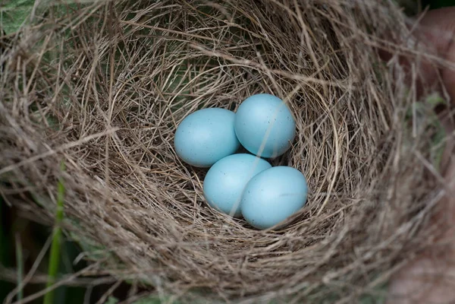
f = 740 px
Please determine how far apart the blue egg @ (273, 196) and the clutch of eggs @ (245, 169) are. Give it in centimeters. Return JSON.
Answer:
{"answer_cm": 1.6}
Compared to 2cm, is the clutch of eggs @ (245, 169) wider? Return JSON.
Answer:
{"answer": true}
Please work out how wide the blue egg @ (273, 196) is. Give it in centimeters. Return JSON.
Answer:
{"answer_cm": 1.4}
Please report the distance between the lens and the blue egg @ (273, 196). Give it in centimeters. Return JSON.
Answer:
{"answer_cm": 20.1}
